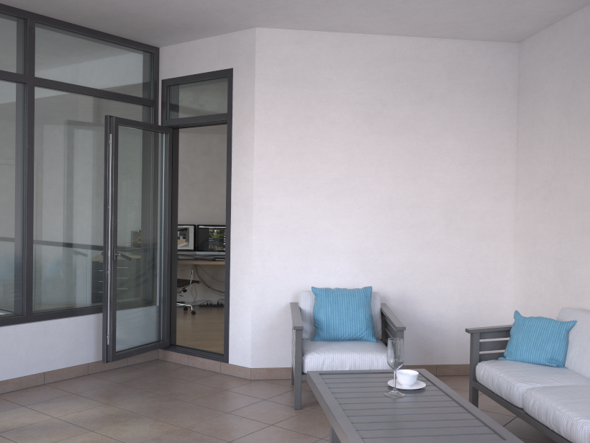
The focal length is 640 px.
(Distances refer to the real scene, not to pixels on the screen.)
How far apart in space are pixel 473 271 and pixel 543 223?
29.6 inches

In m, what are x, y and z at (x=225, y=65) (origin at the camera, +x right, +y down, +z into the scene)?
(-0.59, -1.32, 5.45)

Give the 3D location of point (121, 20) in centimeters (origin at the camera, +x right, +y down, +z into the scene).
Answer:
(-138, -160, 514)

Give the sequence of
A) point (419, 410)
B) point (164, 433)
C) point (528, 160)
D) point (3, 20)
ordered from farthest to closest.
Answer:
point (528, 160)
point (3, 20)
point (164, 433)
point (419, 410)

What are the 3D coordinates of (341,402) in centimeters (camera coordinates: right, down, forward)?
(23, 88, 311)

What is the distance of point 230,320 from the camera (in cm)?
542

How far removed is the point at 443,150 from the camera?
546 centimetres

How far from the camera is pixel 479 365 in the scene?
4.33 m

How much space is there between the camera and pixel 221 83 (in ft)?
18.1

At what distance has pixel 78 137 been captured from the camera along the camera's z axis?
17.5 ft

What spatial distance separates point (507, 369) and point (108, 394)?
2893mm

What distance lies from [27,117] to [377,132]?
2787 millimetres

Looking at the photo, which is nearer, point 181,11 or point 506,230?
point 181,11

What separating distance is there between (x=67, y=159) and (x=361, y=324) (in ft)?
8.95

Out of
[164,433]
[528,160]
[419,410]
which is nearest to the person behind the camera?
[419,410]

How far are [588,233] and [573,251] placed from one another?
0.22 meters

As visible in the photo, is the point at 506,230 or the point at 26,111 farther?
the point at 506,230

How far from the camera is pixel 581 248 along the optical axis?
4.53m

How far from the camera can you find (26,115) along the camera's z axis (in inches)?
195

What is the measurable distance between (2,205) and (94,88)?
1.28 meters

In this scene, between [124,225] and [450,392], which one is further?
[124,225]

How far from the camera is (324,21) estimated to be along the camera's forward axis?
16.6 feet

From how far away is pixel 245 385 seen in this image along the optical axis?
16.8 feet
